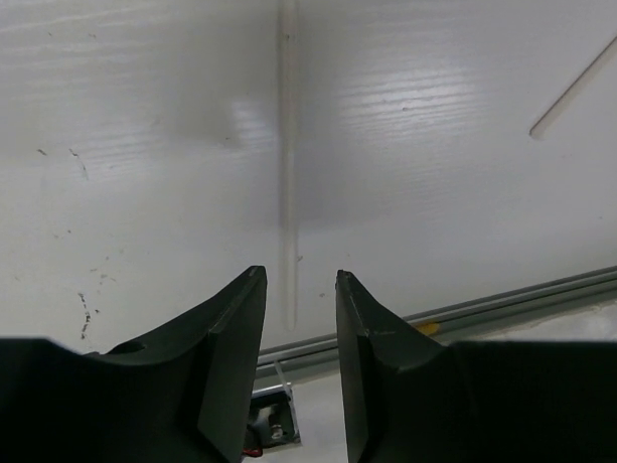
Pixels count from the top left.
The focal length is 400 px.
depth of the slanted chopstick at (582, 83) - 8 inches
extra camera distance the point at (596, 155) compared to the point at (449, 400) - 8 inches
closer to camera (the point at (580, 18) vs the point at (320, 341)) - the point at (580, 18)
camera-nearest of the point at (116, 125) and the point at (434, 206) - the point at (116, 125)
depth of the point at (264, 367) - 12 inches
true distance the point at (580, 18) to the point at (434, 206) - 4 inches
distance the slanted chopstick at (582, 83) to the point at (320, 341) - 9 inches
